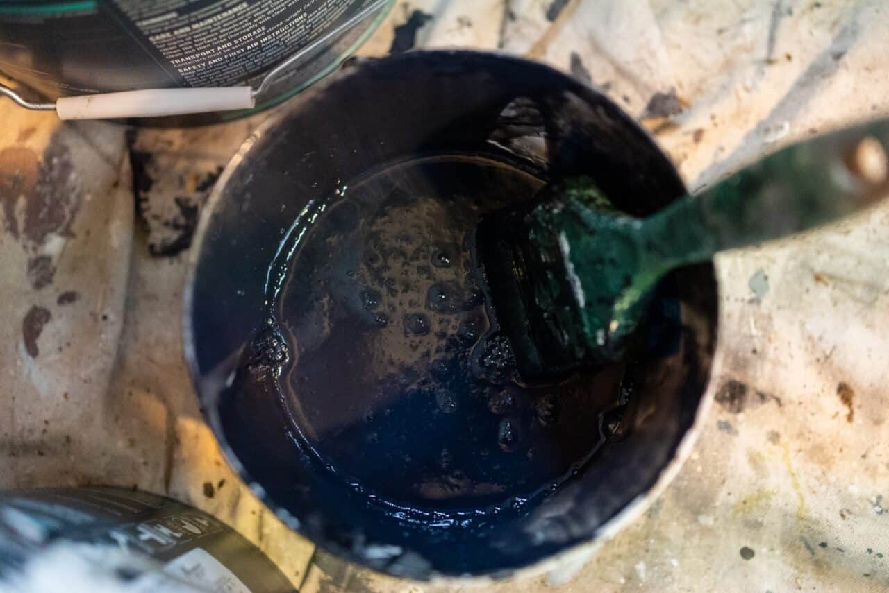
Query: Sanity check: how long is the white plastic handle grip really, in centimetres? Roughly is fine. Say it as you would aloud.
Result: eight centimetres
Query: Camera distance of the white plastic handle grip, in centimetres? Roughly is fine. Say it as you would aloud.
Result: forty centimetres
